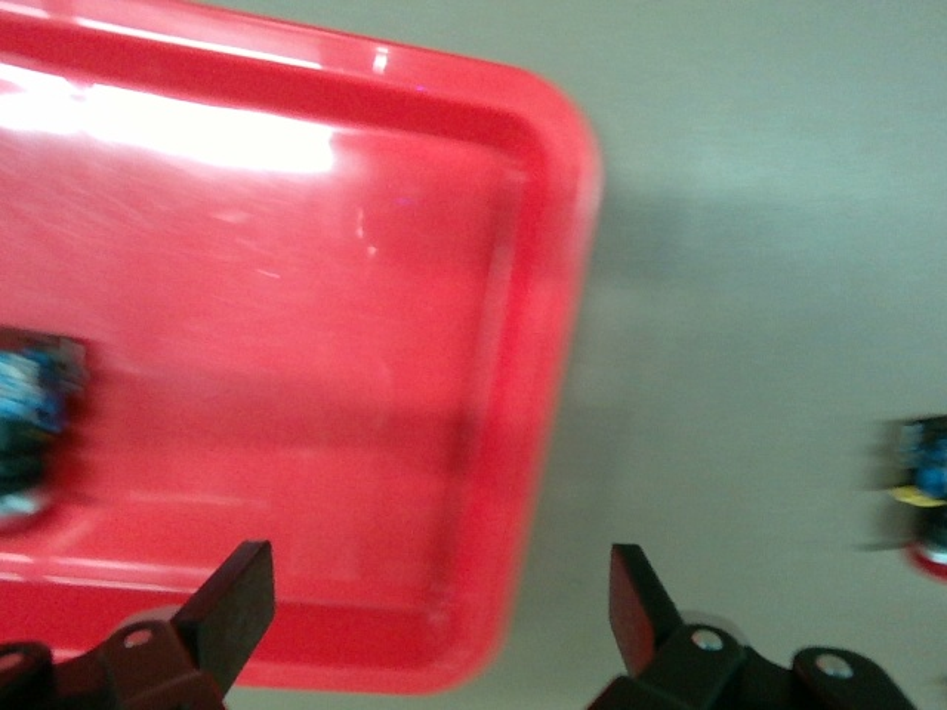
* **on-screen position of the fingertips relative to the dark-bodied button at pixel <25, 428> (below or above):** below
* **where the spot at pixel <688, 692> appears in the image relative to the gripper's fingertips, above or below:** below
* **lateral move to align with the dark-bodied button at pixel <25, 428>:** 16 cm left
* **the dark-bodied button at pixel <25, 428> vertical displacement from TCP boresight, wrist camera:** 3 cm up
